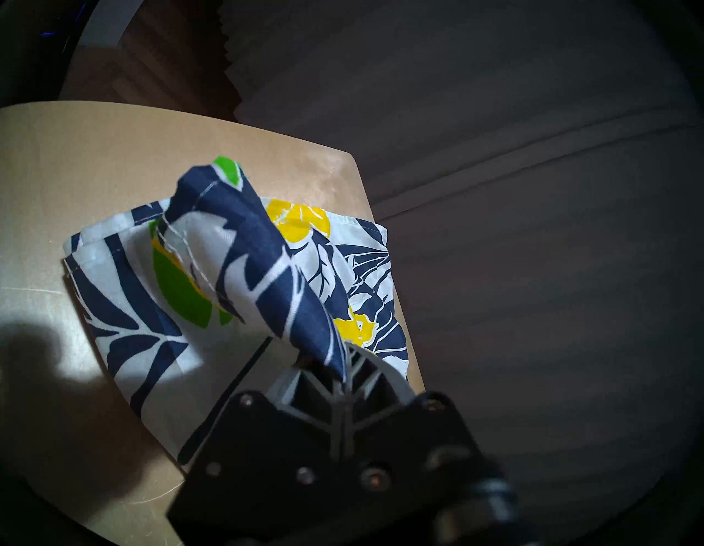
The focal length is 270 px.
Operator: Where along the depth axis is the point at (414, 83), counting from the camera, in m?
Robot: 0.853 m.
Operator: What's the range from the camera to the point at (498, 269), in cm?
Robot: I'd estimate 87.8 cm.
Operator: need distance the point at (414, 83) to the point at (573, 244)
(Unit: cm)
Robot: 74.5 cm or so.
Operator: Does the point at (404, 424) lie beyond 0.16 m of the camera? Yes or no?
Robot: no
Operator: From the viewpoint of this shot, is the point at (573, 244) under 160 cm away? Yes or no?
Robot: yes
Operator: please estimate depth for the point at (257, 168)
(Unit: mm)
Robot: Its depth is about 278 mm.
